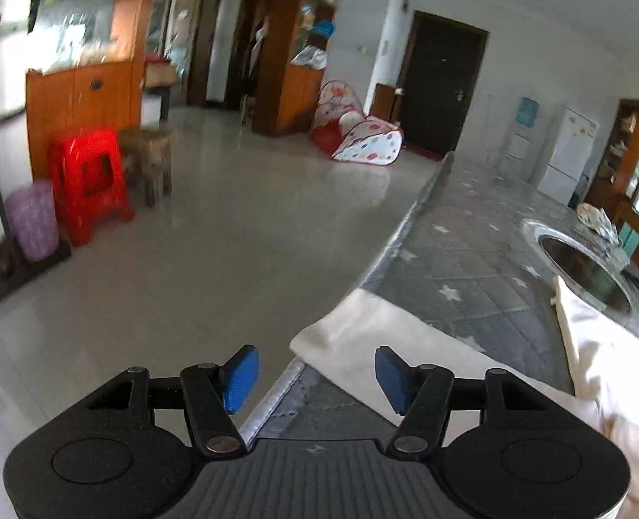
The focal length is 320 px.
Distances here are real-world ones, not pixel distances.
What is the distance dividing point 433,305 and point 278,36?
3264 millimetres

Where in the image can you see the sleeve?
(384, 338)

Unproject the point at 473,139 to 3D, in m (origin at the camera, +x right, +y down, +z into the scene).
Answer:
(2.075, -1.642, 3.794)

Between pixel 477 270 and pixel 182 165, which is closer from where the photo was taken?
pixel 477 270

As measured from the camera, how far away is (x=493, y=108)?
3458mm

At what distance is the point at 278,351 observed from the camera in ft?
3.447

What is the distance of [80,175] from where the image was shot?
1077 millimetres

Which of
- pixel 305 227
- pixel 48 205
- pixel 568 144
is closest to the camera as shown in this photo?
pixel 48 205

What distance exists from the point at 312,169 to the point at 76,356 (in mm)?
2180

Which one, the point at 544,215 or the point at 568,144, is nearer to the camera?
the point at 544,215

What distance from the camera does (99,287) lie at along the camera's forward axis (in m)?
1.063

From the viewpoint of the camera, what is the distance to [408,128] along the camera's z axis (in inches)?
164.45

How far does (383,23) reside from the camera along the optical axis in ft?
9.248

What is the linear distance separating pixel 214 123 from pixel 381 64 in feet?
6.778

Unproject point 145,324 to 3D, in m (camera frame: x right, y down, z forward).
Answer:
(-0.609, 0.223, 0.993)

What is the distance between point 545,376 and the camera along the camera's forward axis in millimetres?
205

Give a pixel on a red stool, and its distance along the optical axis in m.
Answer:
[90, 178], 1.188 m

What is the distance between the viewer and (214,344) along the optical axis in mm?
1011

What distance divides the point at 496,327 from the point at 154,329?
3.459 ft
